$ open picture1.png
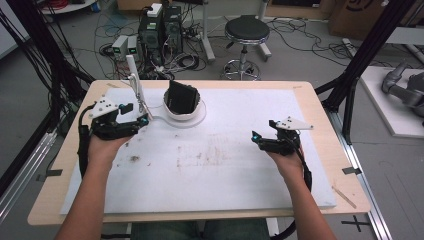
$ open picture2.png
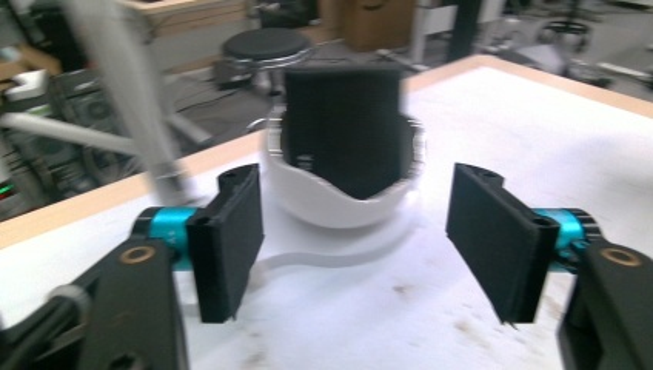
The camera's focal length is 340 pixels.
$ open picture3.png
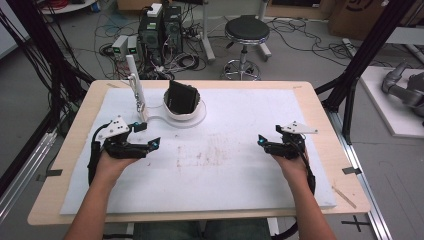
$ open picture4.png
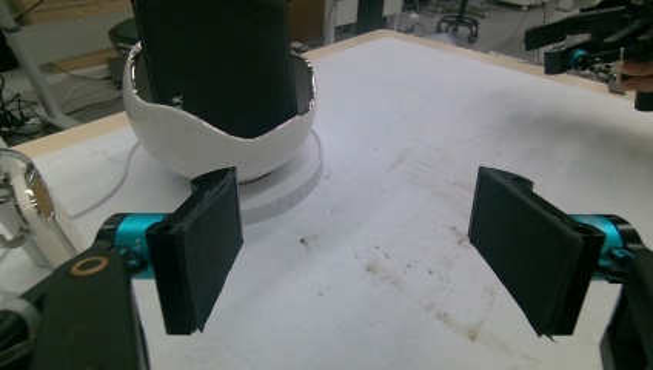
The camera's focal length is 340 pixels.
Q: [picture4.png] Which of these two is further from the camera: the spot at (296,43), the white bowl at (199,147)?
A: the spot at (296,43)
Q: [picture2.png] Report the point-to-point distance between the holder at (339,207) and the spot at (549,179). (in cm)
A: around 26.9cm
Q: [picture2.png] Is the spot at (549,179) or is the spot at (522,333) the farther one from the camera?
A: the spot at (549,179)
